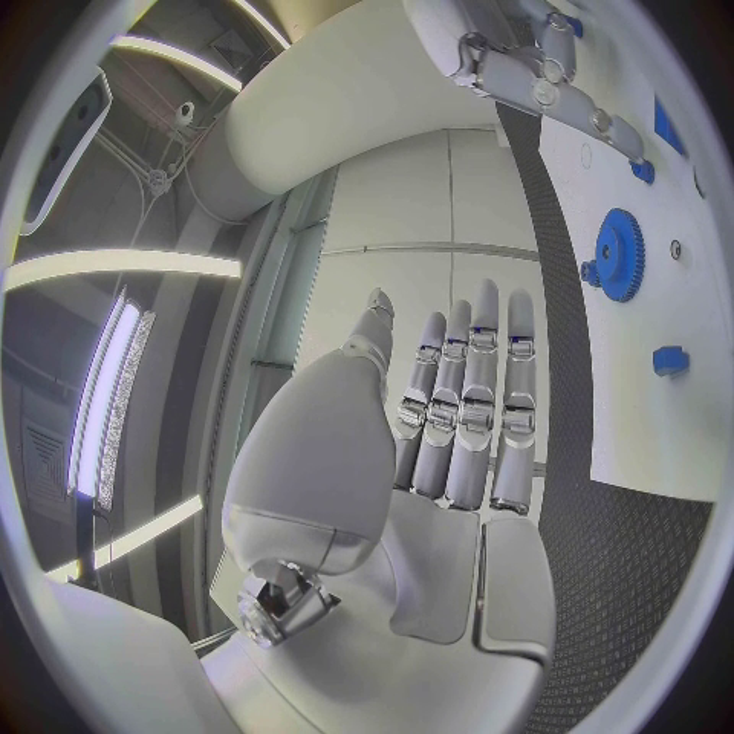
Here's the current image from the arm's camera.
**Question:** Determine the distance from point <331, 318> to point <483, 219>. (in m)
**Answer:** Roughly 0.743 meters in a straight line.

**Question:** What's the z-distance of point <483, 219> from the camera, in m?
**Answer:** Somewhere near 0.703 meters.

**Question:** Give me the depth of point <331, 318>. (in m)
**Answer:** Roughly 0.909 meters from the viewpoint.

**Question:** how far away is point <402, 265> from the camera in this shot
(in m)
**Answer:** Roughly 0.798 meters.

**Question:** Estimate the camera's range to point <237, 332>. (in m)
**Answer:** Roughly 1.343 meters from the viewpoint.

